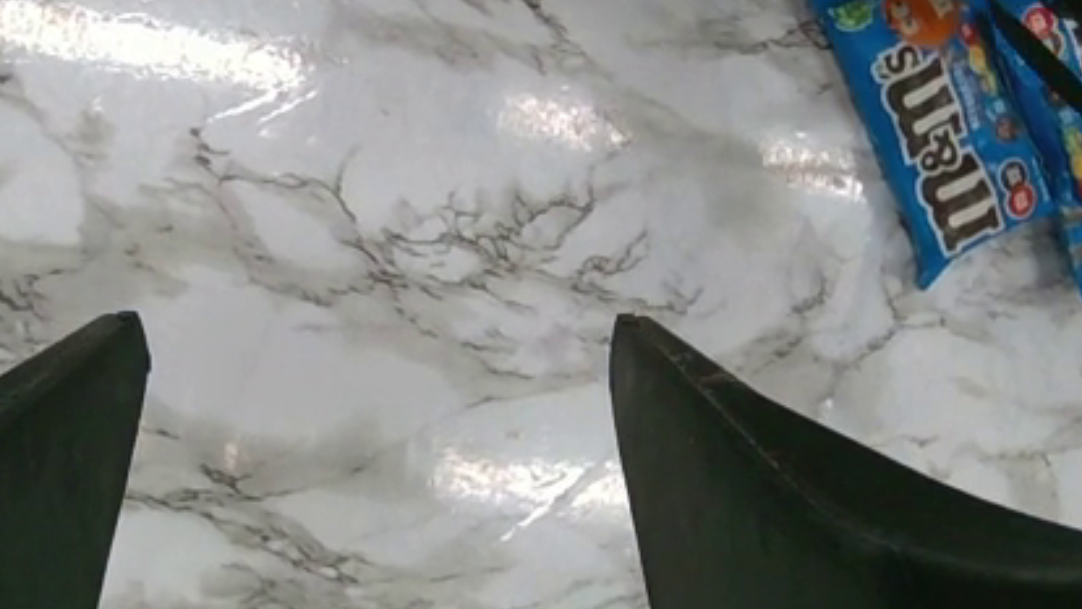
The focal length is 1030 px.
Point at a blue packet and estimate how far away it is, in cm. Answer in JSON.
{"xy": [960, 158], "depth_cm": 39.1}
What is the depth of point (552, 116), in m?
0.379
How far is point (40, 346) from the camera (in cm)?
35.2
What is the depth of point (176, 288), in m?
0.359
